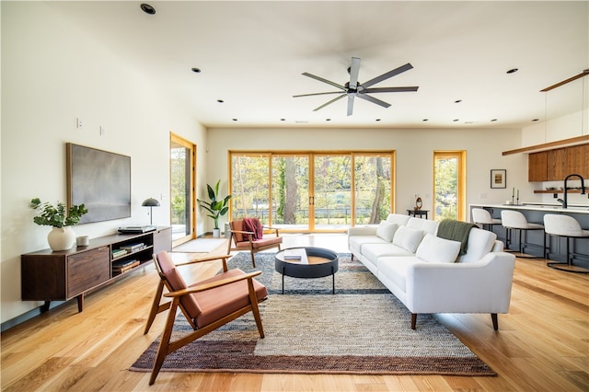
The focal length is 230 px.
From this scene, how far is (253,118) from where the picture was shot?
5.68m

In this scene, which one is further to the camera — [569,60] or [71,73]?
[569,60]

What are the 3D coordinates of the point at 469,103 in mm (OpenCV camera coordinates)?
(3630, -1915, 4758)

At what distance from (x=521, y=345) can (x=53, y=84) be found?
16.1 feet

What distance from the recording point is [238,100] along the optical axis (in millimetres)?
4555

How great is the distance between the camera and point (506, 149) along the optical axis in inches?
261

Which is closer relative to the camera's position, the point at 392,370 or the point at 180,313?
the point at 392,370

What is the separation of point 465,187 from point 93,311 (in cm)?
837

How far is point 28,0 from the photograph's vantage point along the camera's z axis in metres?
2.16

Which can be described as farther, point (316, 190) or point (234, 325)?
point (316, 190)

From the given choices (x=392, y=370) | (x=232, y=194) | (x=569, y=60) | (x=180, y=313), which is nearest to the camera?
(x=392, y=370)

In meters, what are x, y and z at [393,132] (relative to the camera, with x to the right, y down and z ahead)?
(2.87, -1.83, 6.67)

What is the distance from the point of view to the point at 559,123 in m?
5.73

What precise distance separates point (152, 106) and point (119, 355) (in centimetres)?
384

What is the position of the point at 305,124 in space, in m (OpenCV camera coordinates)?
(0.29, -1.96, 6.30)

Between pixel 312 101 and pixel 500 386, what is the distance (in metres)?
4.54

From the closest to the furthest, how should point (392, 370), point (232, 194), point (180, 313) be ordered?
point (392, 370)
point (180, 313)
point (232, 194)

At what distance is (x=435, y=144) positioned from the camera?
6.67m

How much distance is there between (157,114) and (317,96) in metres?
3.00

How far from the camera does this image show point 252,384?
58.0 inches

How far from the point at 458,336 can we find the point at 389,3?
10.2 feet

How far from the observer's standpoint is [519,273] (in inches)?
136

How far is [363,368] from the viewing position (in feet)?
5.19
